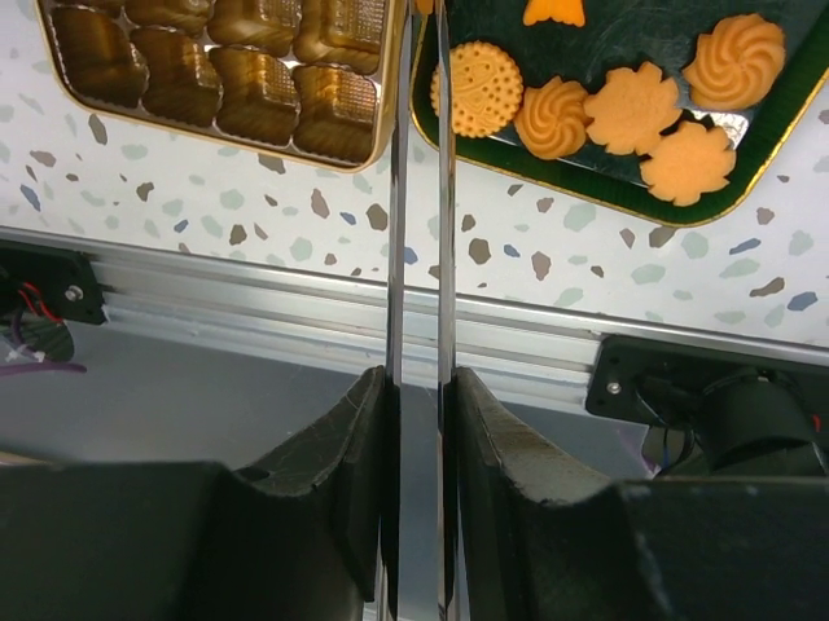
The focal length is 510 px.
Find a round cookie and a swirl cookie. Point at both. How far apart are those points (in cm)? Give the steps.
Round cookie: at (635, 106), depth ≈ 24.8 cm
Swirl cookie: at (551, 122), depth ≈ 26.3 cm
Offset across the image ≈ 3.8 cm
Depth offset = 26.3 - 24.8 = 1.5 cm
Straight-line distance = √(offset across the image² + depth offset²) = √(3.8² + 1.5²) = 4.1 cm
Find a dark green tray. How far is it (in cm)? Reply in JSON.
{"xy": [626, 32], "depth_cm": 24.5}
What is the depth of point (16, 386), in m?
0.547
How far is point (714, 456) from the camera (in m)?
0.300
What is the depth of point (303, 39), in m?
0.244
